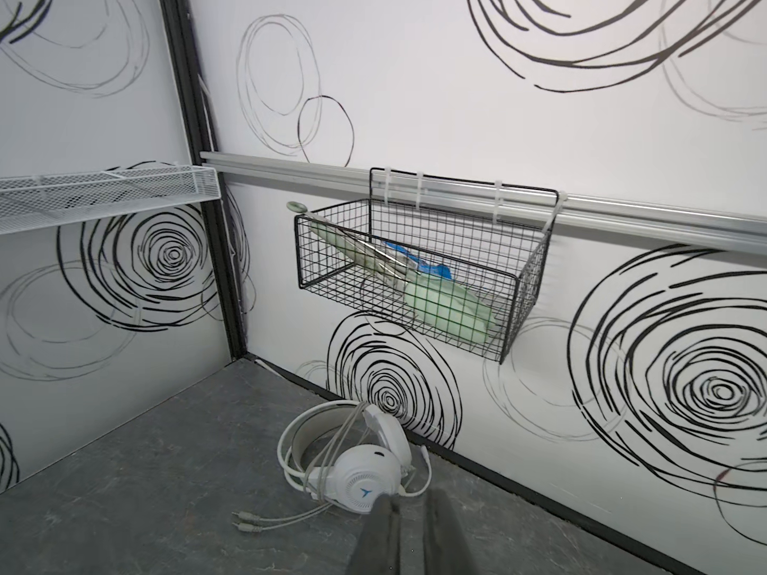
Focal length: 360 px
Prompt: Report the depth value at the white headphones at (349, 477). Give it in m. Round it.
Response: 0.48 meters.

Prompt: Is the white headphones at (349, 477) to the gripper's left or to its right?
Response: Left.

